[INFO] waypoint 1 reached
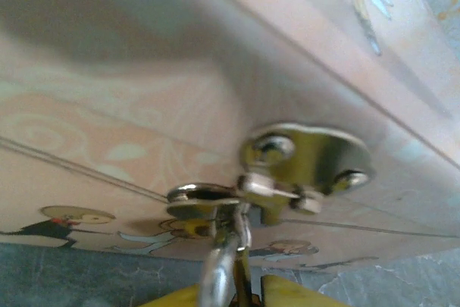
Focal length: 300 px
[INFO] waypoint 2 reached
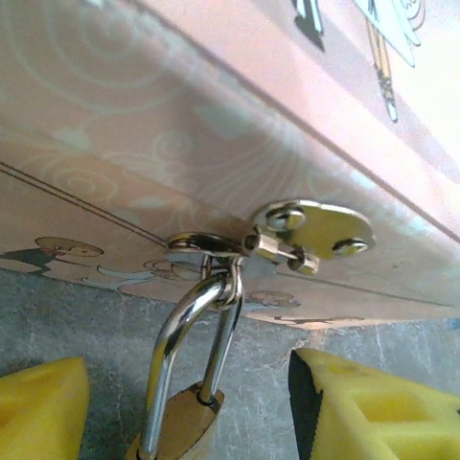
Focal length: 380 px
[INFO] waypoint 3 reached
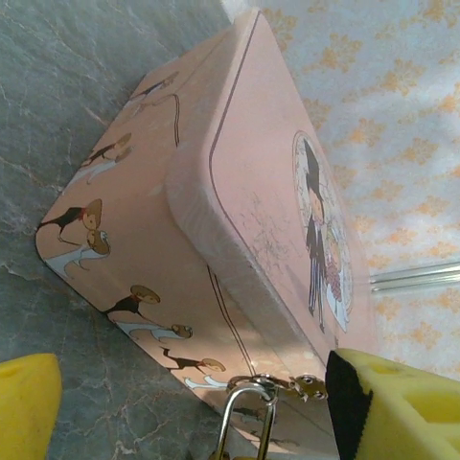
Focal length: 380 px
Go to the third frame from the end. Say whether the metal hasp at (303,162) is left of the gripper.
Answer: No.
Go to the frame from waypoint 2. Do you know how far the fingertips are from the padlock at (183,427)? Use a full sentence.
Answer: The padlock at (183,427) is located 1.4 centimeters from the end effector's fingertips.
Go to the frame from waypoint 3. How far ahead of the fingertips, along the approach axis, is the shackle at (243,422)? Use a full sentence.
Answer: The axial distance from the jaws to the shackle at (243,422) is 9.2 centimeters.
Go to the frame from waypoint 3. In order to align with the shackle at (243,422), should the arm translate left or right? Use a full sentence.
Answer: The side of the gripper that the shackle at (243,422) is on is the right.
